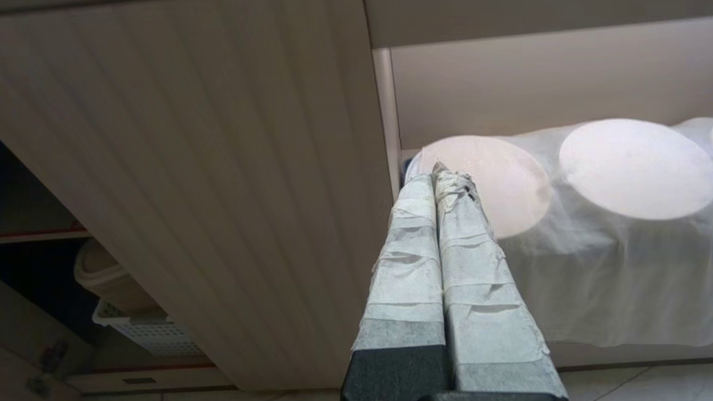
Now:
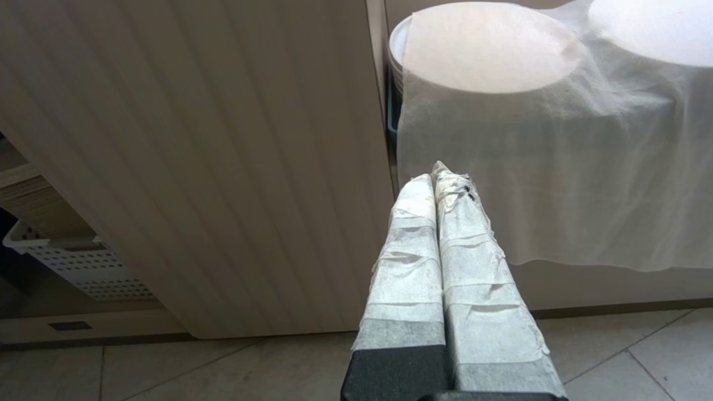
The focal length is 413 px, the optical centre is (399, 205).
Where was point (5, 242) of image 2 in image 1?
[94, 319]
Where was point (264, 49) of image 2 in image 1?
[321, 226]
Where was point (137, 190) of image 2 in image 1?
[214, 299]
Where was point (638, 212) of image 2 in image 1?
[596, 311]
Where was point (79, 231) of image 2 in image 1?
[153, 310]
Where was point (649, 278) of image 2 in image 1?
[610, 349]
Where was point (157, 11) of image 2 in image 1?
[249, 208]
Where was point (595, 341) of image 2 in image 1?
[569, 395]
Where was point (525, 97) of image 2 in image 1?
[506, 240]
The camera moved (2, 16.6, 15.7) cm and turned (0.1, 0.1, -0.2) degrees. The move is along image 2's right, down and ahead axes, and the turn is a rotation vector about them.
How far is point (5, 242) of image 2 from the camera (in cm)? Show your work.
Same point in image 1: (94, 319)
Lens distortion: small
Without the rotation = (94, 319) rotated by (-0.1, -0.1, 0.2) degrees = (92, 319)
Shift in x = 92 - 5 = 87 px
Pixels from centre = 92 - 399 = -307 px
Depth = (focal length × move right - pixels from centre × move ahead) / shift = (413 × 2 - (-307) × 15.7) / 87 = (826 - (-4819.9)) / 87 = 5645.9 / 87 = 64.9 cm
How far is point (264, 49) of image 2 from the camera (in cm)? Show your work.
Same point in image 1: (321, 226)
Lens distortion: small
Without the rotation = (321, 226) rotated by (-0.1, -0.1, 0.2) degrees = (320, 226)
Shift in y = 226 - 49 = 177 px
Pixels from centre = 226 - 205 = 21 px
Depth = (focal length × move down - pixels from centre × move ahead) / shift = (413 × 16.6 - 21 × 15.7) / 177 = (6855.8 - 329.7) / 177 = 6526.1 / 177 = 36.9 cm
